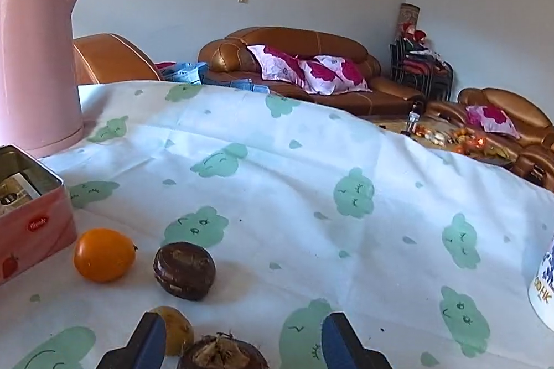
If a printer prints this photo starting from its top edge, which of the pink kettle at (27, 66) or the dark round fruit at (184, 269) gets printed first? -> the pink kettle
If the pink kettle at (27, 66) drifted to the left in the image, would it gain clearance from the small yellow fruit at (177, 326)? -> yes
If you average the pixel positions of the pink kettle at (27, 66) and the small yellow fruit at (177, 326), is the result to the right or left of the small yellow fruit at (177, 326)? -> left
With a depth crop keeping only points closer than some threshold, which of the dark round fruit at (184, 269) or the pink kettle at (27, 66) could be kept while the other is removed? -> the dark round fruit
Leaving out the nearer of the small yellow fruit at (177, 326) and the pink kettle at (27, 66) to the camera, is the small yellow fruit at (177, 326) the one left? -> no
